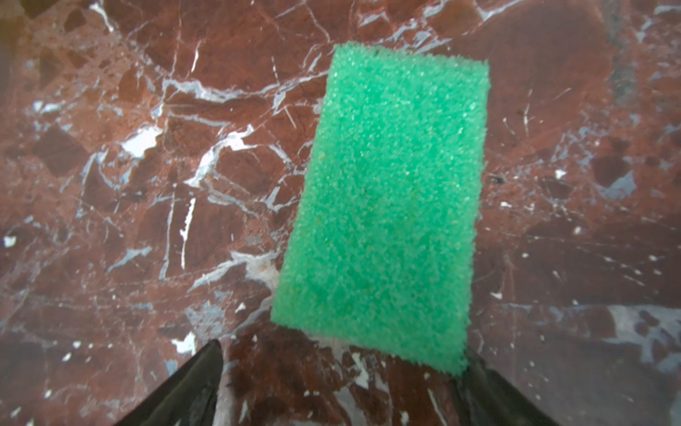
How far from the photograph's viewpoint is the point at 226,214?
4.60 inches

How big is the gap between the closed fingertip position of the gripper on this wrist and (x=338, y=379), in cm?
1.3

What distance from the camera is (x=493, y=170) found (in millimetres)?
114

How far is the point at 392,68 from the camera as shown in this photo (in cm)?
10.5

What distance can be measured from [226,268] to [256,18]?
135mm

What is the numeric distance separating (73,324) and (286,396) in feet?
0.339

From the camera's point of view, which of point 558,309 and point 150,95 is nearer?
point 558,309

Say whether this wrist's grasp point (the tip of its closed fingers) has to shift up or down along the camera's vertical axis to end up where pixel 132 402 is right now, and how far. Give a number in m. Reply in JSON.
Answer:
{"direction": "down", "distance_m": 0.024}

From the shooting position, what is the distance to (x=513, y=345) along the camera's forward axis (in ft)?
0.320

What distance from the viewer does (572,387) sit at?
93 mm

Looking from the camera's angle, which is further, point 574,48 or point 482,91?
point 574,48

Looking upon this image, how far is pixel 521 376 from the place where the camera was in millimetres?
95

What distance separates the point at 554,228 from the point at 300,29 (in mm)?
161

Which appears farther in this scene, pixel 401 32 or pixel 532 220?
pixel 401 32

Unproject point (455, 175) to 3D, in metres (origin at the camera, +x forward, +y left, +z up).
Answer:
(0.096, -0.049, 0.015)

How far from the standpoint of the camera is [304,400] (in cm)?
9.8

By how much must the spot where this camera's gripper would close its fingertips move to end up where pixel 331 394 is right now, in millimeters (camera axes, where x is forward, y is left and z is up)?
(2, 1, -18)

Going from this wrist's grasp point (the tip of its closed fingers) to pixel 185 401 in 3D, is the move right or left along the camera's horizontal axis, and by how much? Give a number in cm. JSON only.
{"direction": "left", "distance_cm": 4.5}

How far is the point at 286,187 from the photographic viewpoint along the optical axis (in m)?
0.118

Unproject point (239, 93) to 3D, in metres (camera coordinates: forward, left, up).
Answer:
(0.131, 0.051, 0.062)

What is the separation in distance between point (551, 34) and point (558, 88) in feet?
0.103

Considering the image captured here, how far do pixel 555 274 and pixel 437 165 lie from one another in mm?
68

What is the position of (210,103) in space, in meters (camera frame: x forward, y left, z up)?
(0.131, 0.067, 0.057)

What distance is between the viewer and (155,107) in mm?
133

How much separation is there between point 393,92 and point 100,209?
15.2 centimetres
